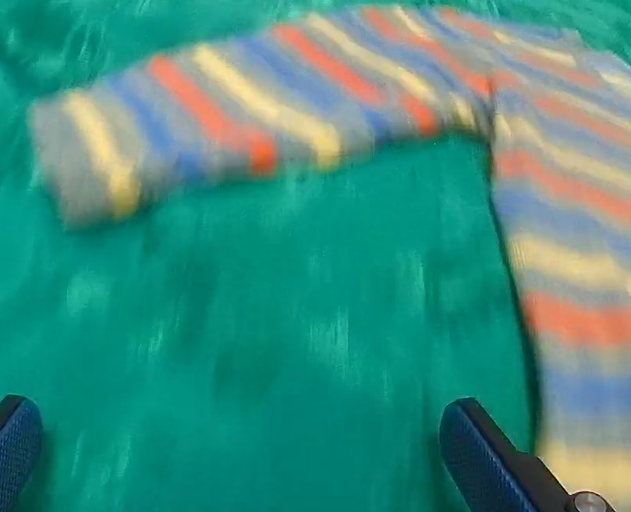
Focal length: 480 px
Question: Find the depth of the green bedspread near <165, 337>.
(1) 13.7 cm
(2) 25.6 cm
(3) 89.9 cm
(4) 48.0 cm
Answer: 1

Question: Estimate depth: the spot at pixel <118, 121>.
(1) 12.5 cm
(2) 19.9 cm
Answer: 2

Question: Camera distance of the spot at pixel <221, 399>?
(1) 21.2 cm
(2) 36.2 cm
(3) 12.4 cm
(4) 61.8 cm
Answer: 3

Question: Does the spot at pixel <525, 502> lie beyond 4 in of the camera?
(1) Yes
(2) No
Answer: 2

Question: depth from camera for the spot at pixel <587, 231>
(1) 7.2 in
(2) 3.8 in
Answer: 1

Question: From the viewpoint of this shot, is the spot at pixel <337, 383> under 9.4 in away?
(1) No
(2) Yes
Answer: 2

